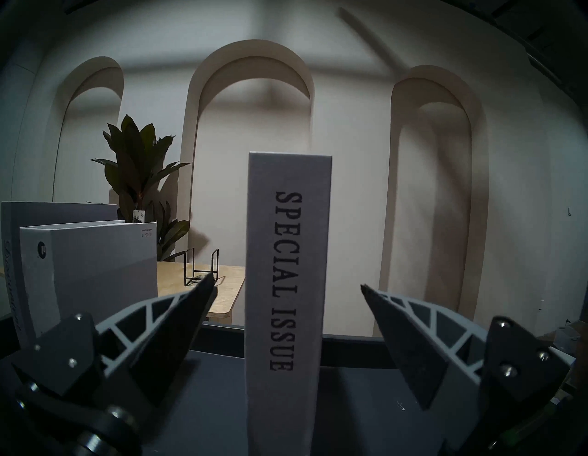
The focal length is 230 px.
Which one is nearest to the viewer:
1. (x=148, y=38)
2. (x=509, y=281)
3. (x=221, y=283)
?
(x=221, y=283)

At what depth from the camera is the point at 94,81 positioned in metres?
1.43

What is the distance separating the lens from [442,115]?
1.54m

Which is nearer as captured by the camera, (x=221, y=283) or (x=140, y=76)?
(x=221, y=283)

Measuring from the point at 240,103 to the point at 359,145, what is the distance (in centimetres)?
86.6

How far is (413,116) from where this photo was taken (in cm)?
153.4

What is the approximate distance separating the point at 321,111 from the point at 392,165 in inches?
25.13

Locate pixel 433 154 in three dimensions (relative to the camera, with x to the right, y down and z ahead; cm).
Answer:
(106.2, -54.4, 154.9)

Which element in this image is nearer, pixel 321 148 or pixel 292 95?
pixel 321 148

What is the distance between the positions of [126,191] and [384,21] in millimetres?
2033

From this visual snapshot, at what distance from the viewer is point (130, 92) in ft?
4.20

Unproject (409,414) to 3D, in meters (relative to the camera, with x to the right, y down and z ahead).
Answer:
(0.151, 0.237, 0.237)

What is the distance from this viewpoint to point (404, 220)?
1.56m

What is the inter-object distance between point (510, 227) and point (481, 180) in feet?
1.39

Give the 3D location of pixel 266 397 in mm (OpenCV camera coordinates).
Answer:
(-13, 92, 112)

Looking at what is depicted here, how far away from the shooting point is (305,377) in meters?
0.11

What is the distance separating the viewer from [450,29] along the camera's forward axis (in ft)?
4.33

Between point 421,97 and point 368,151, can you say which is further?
point 421,97

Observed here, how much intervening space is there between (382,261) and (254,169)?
5.383 ft

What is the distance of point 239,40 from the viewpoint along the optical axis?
129.0cm

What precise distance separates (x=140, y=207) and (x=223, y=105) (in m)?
0.88

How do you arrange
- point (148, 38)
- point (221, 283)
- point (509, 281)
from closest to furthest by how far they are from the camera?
1. point (221, 283)
2. point (148, 38)
3. point (509, 281)

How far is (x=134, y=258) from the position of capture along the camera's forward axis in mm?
231
